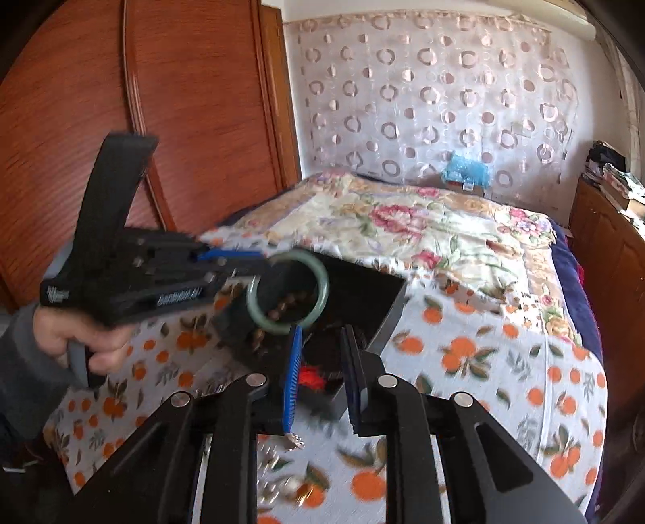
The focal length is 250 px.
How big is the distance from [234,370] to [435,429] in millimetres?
204

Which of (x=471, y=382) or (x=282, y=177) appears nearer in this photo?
(x=471, y=382)

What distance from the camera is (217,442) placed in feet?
0.158

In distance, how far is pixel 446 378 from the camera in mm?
186

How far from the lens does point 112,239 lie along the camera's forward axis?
0.315 feet

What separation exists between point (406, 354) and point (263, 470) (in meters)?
0.161

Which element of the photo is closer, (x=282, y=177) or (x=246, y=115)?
(x=246, y=115)

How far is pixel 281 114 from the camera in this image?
5.903 feet

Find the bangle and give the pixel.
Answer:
(323, 290)

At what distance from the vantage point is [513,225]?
880 mm

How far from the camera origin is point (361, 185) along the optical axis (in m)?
1.299

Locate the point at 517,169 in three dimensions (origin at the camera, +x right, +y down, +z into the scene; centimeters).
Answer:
(143.7, -75.3, 127.4)

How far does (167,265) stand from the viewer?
0.134 meters

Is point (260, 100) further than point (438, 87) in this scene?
No

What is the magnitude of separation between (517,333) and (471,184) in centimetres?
166.2

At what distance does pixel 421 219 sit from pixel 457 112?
114.1cm

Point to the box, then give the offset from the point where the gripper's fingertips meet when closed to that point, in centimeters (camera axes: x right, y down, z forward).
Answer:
(363, 290), offset (3.9, -1.9, 10.7)

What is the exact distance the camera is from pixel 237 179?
1.078 meters

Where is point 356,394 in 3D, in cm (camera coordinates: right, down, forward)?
(1.2, 4.0, 7.5)

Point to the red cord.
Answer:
(308,377)
